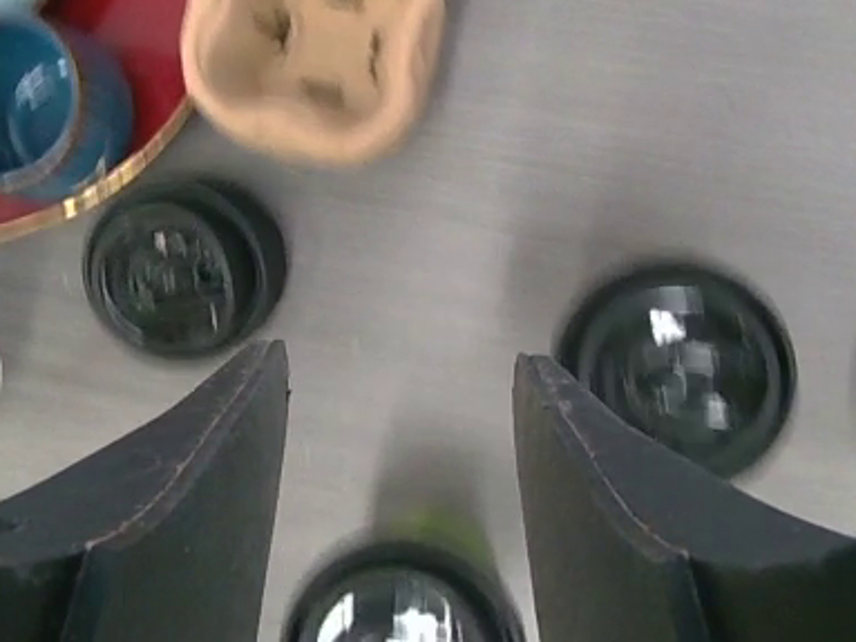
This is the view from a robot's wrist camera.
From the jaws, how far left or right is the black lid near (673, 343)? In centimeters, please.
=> right: 9.5
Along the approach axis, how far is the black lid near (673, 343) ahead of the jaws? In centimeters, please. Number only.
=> 9.6
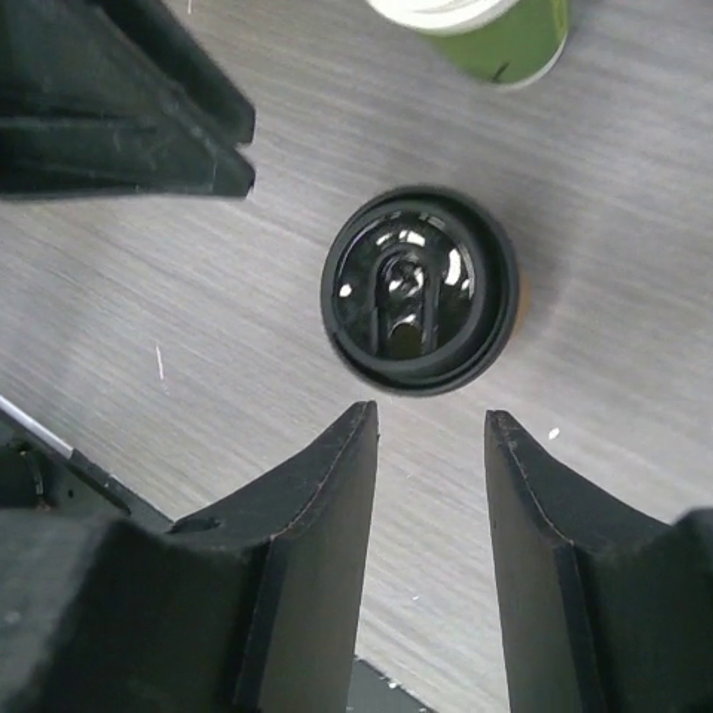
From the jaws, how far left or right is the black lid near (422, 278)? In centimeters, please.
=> left: 0.4
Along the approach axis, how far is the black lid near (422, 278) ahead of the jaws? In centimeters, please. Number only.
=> 9.0
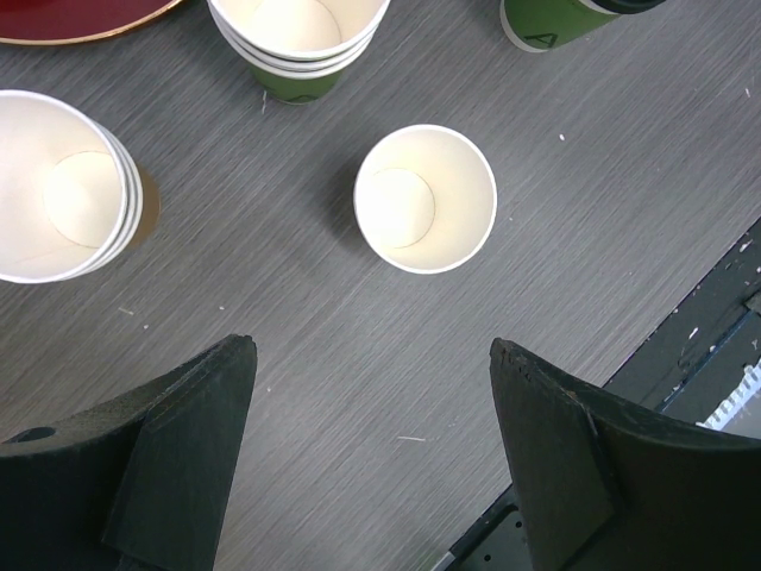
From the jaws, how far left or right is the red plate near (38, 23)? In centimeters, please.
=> left: 21.6
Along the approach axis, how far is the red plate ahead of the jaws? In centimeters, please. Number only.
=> 24.3
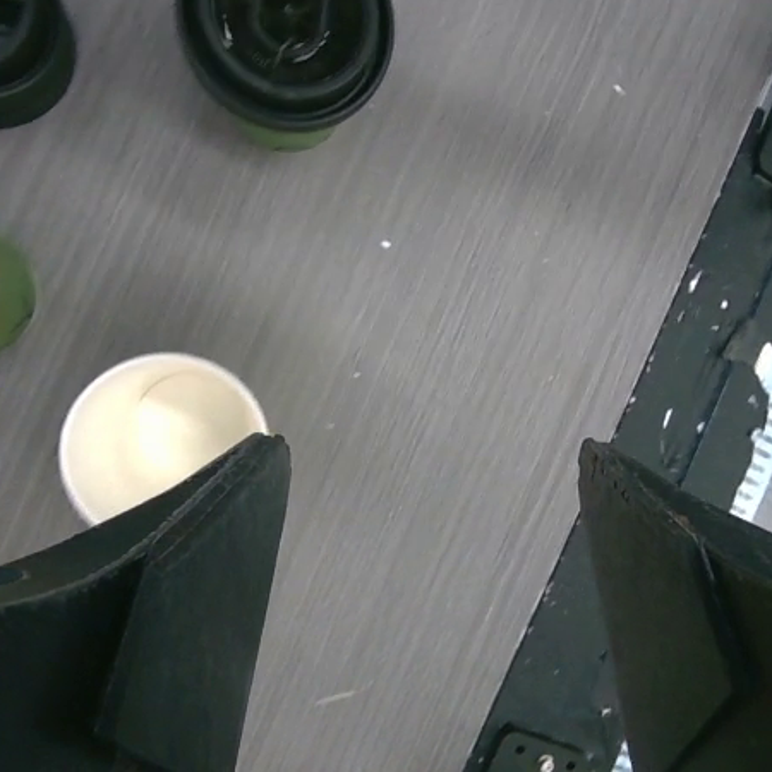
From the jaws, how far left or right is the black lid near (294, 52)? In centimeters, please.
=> left: 5.6
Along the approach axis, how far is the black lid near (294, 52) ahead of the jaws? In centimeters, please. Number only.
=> 18.8
